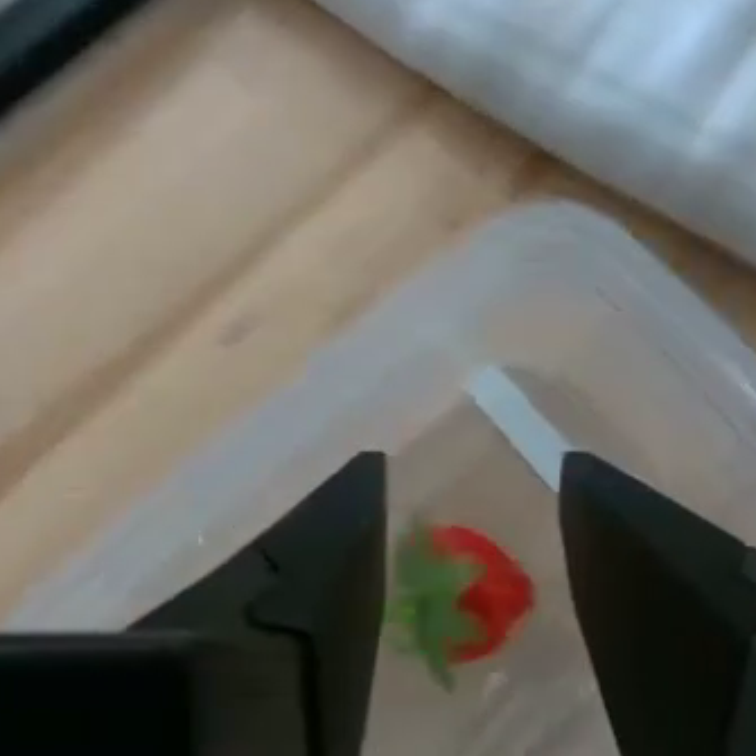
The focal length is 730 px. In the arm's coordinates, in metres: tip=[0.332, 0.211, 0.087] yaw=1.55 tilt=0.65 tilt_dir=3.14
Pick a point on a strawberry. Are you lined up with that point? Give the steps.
Strawberry: at (461, 594)
Where the gripper would land if lowered vertically: (465, 530)
Gap right in the picture ≈ -0.002 m
Gap up in the picture ≈ -0.016 m
Picture right, in the arm's axes = (cos(yaw), sin(yaw)) = (cos(1.55), sin(1.55)) = (0.021, 1.000)
Picture up, in the arm's axes = (-sin(yaw), cos(yaw)) = (-1.000, 0.021)
Move = gap right · picture right + gap up · picture up = -0.002 · (0.021, 1.000) + (-0.016) · (-1.000, 0.021) = (0.016, -0.002) m
Target = tip + move = (0.332, 0.211) + (0.016, -0.002) = (0.348, 0.209) m
Length of the move = √(0.016² + (-0.002)²) = 0.016 m
Lined up (within 0.02 m)? 0.016 < 0.02, so yes
